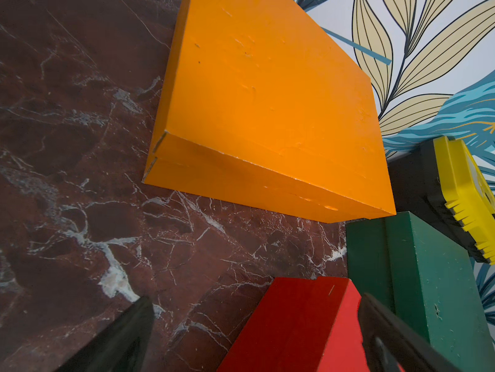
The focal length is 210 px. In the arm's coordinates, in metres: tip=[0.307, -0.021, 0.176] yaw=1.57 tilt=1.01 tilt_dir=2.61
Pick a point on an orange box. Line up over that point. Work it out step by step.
Orange box: pixel (266, 136)
Going straight down, the gripper lands at: (157, 283)
Gap right in the image ~ 0.044 m
Gap up in the image ~ 0.119 m
Image right, in the arm's axes = (cos(yaw), sin(yaw)) = (cos(1.57), sin(1.57)) = (0.001, 1.000)
Image up, in the arm's axes = (-sin(yaw), cos(yaw)) = (-1.000, 0.001)
Move = gap right * image right + gap up * image up = 0.044 * (0.001, 1.000) + 0.119 * (-1.000, 0.001) = (-0.119, 0.044) m
Goal = tip + move = (0.307, -0.021) + (-0.119, 0.044) = (0.188, 0.023) m
Distance to move = sqrt((-0.119)**2 + 0.044**2) = 0.127 m
Lined up to begin with (within 0.02 m)? 0.127 >= 0.02, so no
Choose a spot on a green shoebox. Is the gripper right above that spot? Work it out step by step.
Green shoebox: pixel (409, 265)
Going straight down, the gripper lands at: (157, 283)
Gap right in the image ~ 0.327 m
Gap up in the image ~ 0.016 m
Image right, in the arm's axes = (cos(yaw), sin(yaw)) = (cos(1.57), sin(1.57)) = (0.001, 1.000)
Image up, in the arm's axes = (-sin(yaw), cos(yaw)) = (-1.000, 0.001)
Move = gap right * image right + gap up * image up = 0.327 * (0.001, 1.000) + 0.016 * (-1.000, 0.001) = (-0.016, 0.327) m
Goal = tip + move = (0.307, -0.021) + (-0.016, 0.327) = (0.291, 0.306) m
Distance to move = sqrt((-0.016)**2 + 0.327**2) = 0.327 m
Lined up (within 0.02 m)? 0.327 >= 0.02, so no
